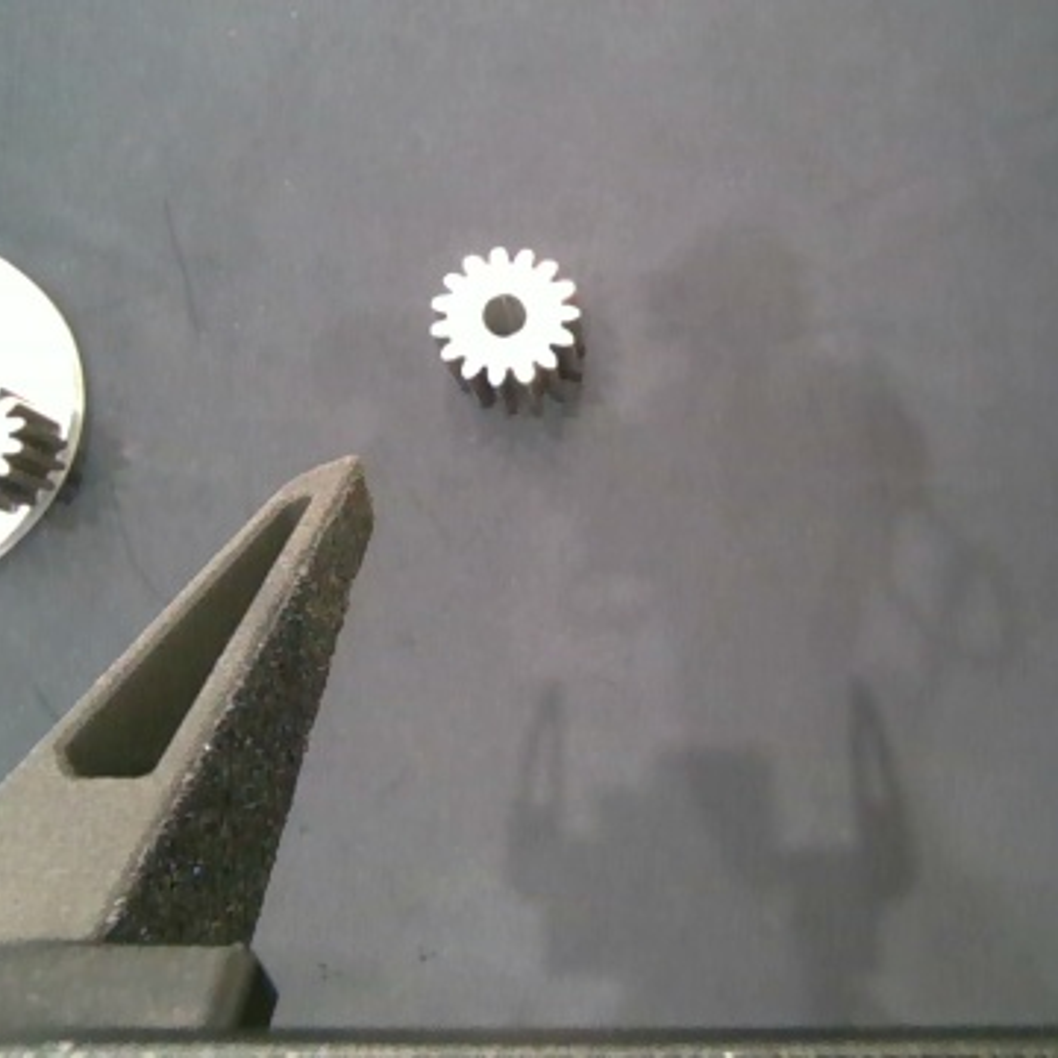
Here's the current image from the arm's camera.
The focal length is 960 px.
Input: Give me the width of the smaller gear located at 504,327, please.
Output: 4.7 cm
